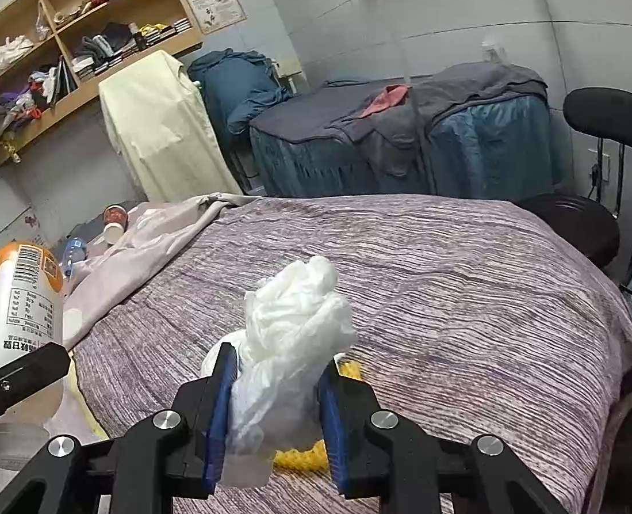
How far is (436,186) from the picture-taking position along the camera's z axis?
80.0cm

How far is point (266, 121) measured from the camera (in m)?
1.820

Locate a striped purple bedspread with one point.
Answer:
[448, 298]

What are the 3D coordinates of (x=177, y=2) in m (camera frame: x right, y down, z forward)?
(-0.744, -1.486, 1.544)

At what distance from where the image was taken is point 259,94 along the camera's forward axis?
2.235 m

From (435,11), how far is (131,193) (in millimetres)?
1993

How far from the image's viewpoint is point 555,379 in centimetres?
18.4

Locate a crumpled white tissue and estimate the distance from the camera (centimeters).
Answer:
[292,338], 10.4 centimeters

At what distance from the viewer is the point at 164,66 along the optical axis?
142.8 cm

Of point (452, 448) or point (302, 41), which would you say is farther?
point (302, 41)

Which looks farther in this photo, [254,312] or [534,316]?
[534,316]

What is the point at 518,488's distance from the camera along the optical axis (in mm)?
56

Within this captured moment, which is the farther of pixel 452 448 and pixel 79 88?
pixel 79 88

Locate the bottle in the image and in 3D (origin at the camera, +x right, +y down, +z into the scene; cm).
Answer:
[74, 252], at (-71.8, -1.9, 88.3)

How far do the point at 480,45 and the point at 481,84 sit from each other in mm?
456

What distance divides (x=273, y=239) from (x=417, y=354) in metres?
0.313

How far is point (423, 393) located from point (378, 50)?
6.289ft

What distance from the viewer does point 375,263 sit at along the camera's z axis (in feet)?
1.191

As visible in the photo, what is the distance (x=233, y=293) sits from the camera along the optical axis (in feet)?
1.439

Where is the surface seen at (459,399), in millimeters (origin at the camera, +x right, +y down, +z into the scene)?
(95, 90, 203)
